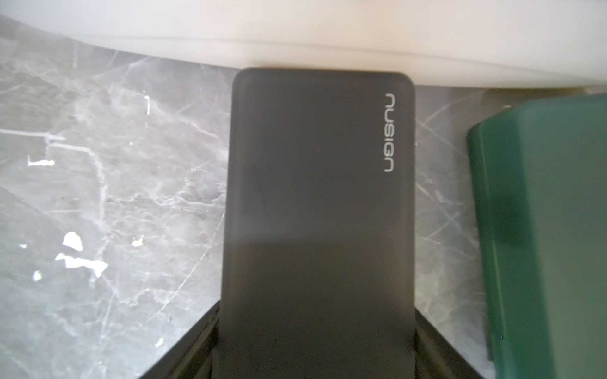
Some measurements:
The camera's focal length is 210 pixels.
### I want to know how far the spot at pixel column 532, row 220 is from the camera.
about 0.079 m

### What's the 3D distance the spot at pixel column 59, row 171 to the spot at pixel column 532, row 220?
about 0.205 m

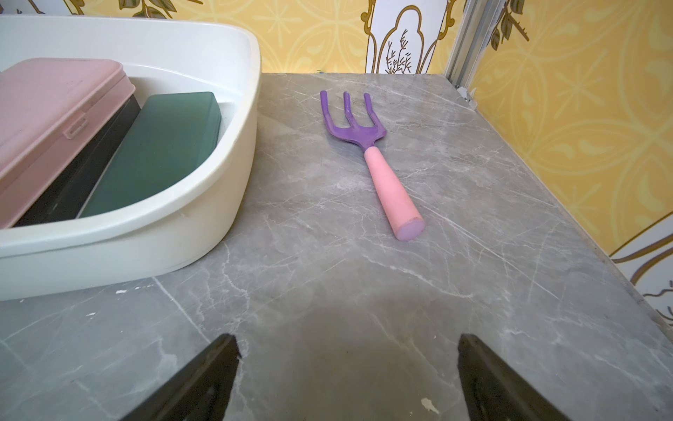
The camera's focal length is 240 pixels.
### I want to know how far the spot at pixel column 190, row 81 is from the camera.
about 0.294 m

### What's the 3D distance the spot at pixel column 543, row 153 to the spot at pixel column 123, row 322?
about 0.476 m

